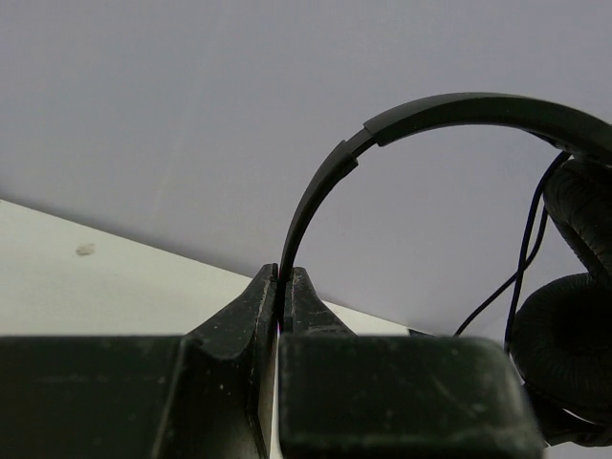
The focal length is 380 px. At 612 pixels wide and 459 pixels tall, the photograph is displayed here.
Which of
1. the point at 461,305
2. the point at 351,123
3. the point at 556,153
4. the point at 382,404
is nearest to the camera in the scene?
the point at 382,404

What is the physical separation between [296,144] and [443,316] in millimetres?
579

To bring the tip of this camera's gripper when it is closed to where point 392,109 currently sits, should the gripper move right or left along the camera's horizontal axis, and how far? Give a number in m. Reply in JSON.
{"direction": "right", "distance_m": 0.033}

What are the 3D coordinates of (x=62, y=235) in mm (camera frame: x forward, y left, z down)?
(637, 405, 4)

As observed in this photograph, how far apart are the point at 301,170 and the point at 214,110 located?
162 millimetres

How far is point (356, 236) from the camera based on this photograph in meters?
0.709

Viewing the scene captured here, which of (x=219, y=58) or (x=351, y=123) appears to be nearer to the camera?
(x=219, y=58)

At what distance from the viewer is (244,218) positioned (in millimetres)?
676

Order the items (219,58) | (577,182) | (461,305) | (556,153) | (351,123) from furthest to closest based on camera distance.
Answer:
(461,305), (556,153), (351,123), (219,58), (577,182)

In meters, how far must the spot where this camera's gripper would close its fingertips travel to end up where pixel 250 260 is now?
0.612

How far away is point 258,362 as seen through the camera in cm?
7.9

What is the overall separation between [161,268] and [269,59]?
1.360ft

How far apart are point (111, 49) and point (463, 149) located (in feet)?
1.693

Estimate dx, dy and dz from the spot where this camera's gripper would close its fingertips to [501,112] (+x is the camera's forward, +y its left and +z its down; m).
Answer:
(-0.047, -0.061, -0.050)

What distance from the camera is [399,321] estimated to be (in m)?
0.908

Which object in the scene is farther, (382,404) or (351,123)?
(351,123)

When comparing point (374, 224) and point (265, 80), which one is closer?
point (265, 80)

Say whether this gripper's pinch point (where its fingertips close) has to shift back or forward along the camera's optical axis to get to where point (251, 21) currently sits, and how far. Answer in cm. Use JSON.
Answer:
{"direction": "forward", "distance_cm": 30.4}

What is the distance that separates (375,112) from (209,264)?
1.426 feet

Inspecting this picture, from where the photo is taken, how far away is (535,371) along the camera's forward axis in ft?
0.519

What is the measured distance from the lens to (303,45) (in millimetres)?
472

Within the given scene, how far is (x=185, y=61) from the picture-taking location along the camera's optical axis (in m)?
0.486

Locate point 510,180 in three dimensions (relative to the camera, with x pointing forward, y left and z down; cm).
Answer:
(62.0, -35.2, -8.8)

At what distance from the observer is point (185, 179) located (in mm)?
615

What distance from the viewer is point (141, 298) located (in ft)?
2.074

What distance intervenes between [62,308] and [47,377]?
635 mm

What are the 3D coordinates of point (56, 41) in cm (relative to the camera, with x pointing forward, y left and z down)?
(46.6, 30.4, -24.0)
